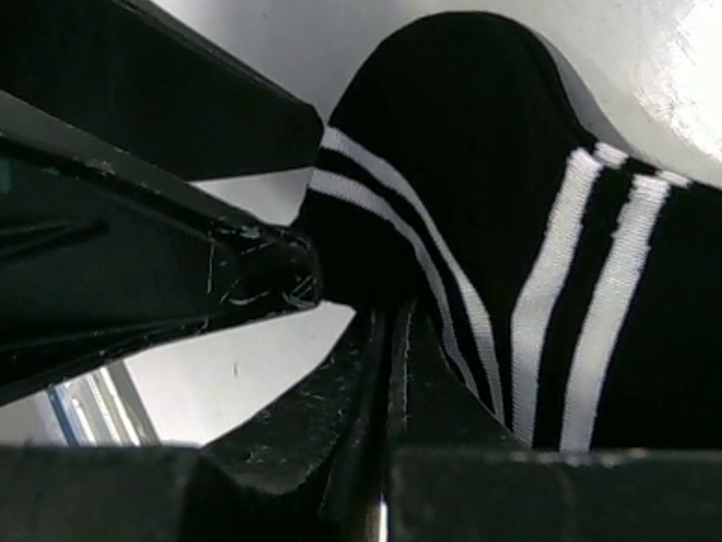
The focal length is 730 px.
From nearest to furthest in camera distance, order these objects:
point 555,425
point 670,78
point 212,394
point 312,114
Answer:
point 670,78, point 555,425, point 312,114, point 212,394

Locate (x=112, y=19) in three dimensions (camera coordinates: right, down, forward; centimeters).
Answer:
(-4.7, -4.7, 13.8)

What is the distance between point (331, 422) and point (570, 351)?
0.163ft

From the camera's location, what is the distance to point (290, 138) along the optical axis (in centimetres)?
15.5

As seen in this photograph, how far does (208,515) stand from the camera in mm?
37

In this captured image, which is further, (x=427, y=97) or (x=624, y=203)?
(x=427, y=97)

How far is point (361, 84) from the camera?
0.14 meters

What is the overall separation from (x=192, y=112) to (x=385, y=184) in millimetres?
43

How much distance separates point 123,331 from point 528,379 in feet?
0.22

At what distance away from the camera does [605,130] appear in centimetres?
11.3

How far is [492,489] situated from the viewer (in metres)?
0.03

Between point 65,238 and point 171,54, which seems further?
point 171,54

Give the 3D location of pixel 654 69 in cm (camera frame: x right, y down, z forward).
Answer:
(4.4, -3.0, 10.5)

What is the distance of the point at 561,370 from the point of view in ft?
0.40

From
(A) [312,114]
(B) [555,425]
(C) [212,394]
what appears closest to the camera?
(B) [555,425]

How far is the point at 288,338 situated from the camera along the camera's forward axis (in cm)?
20.0

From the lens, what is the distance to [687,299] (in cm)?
10.3

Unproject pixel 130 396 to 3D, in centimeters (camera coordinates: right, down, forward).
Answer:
(-8.9, 4.8, 29.4)

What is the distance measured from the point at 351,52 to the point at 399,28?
0.02 m

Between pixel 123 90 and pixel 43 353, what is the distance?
5.6 cm

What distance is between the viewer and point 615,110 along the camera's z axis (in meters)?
0.11

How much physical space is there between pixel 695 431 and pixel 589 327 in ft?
0.07

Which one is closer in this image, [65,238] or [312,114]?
[65,238]
